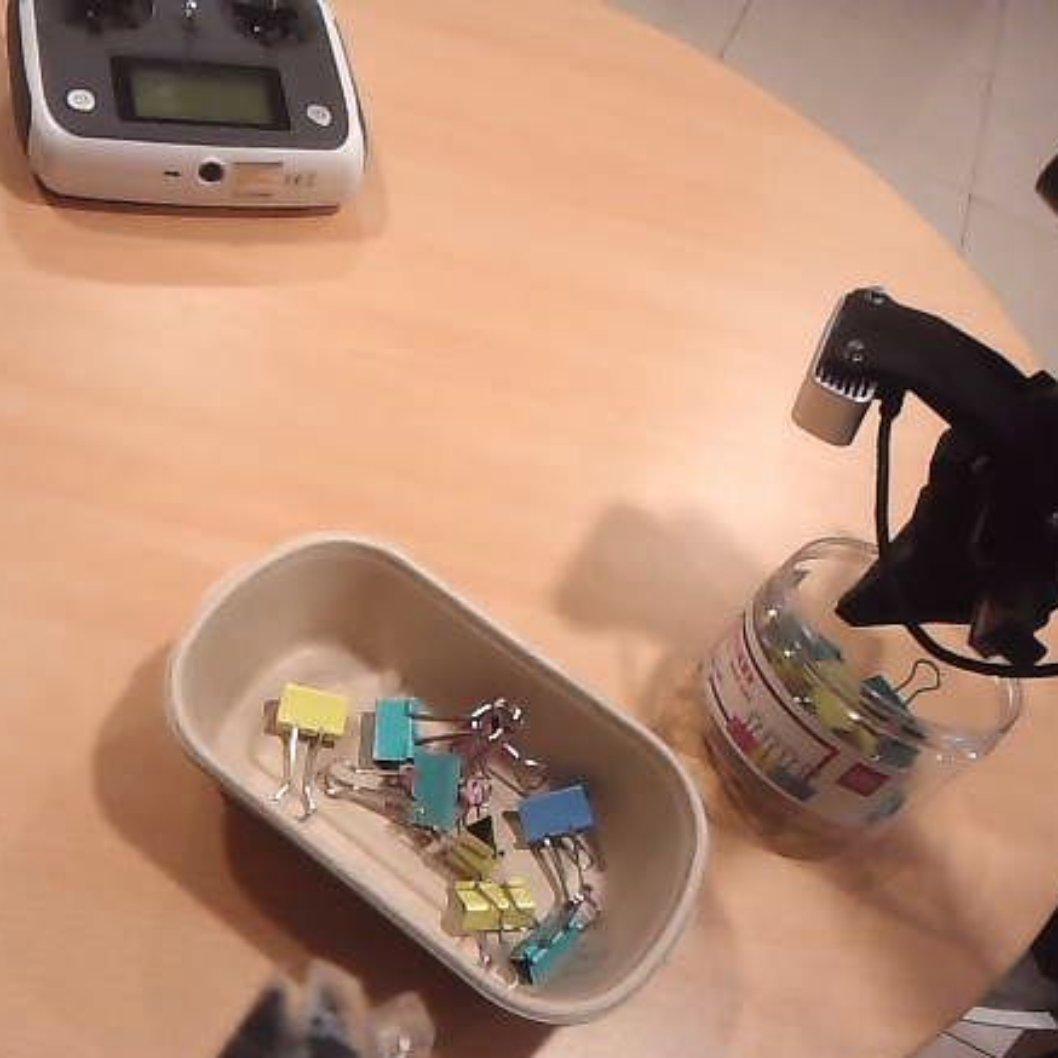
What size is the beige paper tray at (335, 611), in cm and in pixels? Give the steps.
Physical size ≈ 18.6 cm
Edge pixels: (219, 587), (670, 946)
Apparent size = sqrt((670 - 219)^2 + (946 - 587)^2) = 576 px
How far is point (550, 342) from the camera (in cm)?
57.0
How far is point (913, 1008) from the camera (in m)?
0.40
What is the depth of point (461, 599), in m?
0.40
